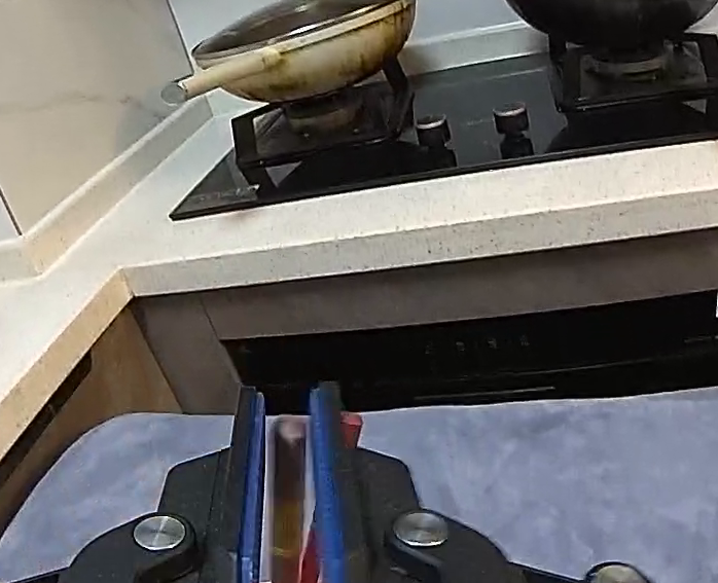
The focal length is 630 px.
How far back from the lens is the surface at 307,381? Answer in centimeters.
76.0 cm
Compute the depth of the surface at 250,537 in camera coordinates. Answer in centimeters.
8.0 cm
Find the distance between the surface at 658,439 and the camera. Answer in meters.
0.389 m
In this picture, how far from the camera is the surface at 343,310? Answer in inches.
26.8 in
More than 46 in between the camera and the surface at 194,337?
No
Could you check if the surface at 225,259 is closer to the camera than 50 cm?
No
